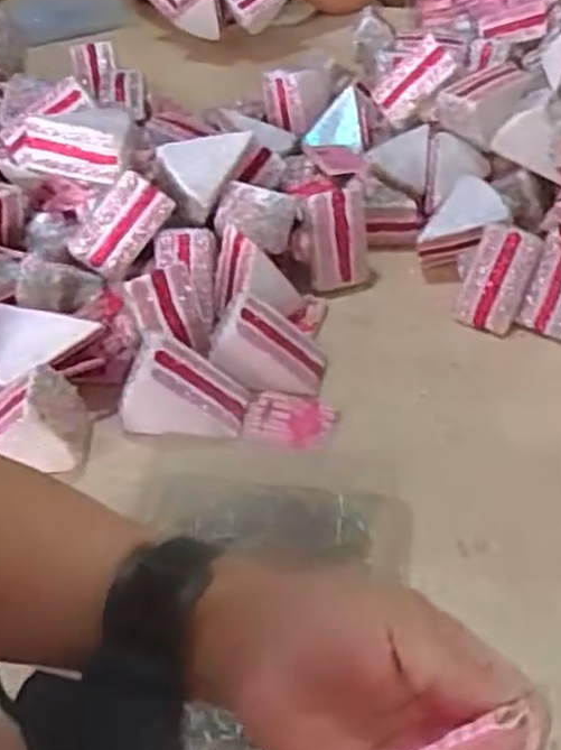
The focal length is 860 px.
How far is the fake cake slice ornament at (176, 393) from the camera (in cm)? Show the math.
Edge pixels: (120, 397), (250, 397)
Physical size ≈ 9.7 cm
Size in pixels = 250 − 120 = 130 px
Depth = focal length × physical size ÷ size in pixels = 860 × 9.7 ÷ 130 = 64.2 cm
